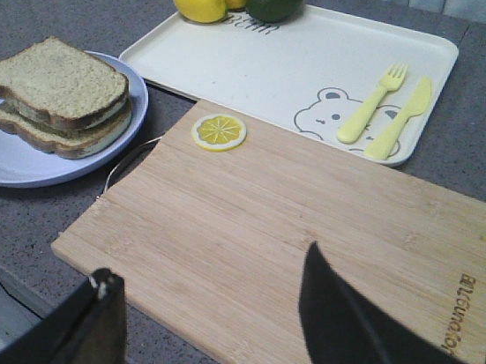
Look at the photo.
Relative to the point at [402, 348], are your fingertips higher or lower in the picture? Higher
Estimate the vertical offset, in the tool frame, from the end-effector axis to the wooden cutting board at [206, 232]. 10.7 cm down
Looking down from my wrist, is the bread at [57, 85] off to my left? Yes
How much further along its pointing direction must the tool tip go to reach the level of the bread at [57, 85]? 36.9 cm
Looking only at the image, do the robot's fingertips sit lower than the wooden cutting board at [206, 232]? Yes
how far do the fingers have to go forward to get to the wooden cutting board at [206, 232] 24.1 cm
